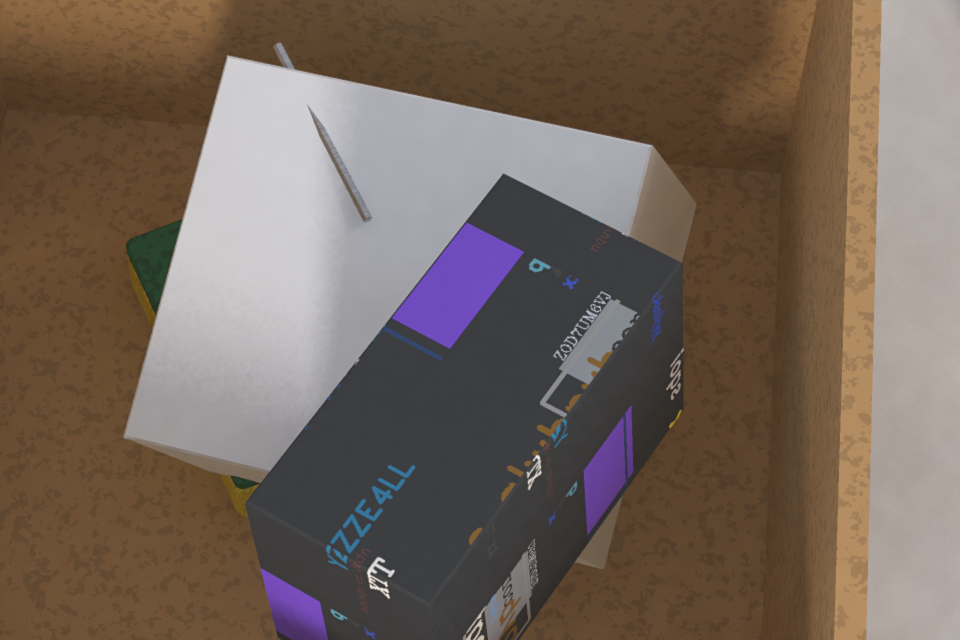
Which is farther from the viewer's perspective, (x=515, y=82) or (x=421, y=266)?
(x=515, y=82)

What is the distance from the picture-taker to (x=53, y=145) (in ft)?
3.688

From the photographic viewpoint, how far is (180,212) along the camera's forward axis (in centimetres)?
111.2

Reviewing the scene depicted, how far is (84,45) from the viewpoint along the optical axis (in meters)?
1.089

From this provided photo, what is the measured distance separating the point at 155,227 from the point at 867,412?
35.6 centimetres

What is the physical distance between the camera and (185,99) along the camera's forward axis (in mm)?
1115

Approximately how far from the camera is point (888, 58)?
1154 millimetres

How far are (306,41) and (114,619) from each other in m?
0.210

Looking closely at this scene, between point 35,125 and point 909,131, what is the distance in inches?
12.61

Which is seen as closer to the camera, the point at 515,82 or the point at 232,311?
the point at 232,311

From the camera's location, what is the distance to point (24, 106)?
44.42 inches

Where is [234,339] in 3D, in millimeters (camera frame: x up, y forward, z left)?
(-6, 958, 76)

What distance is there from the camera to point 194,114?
1.123 meters

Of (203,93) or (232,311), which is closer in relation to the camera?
(232,311)

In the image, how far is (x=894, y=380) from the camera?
1089 mm

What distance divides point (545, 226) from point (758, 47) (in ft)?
0.719

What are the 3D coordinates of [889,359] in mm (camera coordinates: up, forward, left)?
(-14, 1093, -145)
